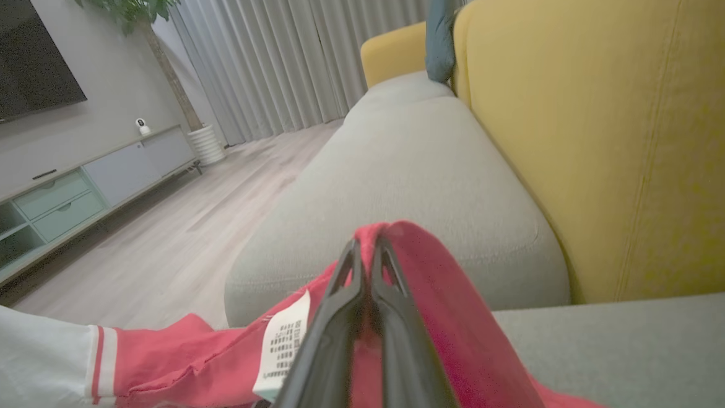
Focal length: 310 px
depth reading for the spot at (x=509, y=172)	0.59 metres
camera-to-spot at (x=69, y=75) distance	2.19 metres
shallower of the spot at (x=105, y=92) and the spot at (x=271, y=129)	The spot at (x=105, y=92)
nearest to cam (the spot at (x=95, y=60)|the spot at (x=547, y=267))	The spot at (x=547, y=267)
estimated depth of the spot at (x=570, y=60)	0.37 metres
